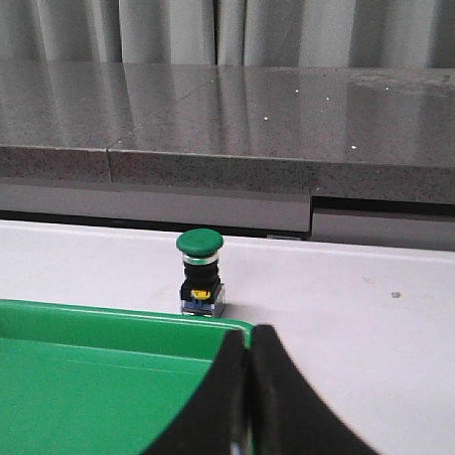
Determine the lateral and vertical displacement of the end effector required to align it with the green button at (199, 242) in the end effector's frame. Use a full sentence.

It's 4.1 cm to the left and 7.7 cm down in the gripper's frame.

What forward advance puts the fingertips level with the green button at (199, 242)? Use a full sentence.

The forward offset of the green button at (199, 242) from the gripper's fingertips along the gripper's pointing direction is 27.0 cm.

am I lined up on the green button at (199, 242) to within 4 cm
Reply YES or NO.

NO

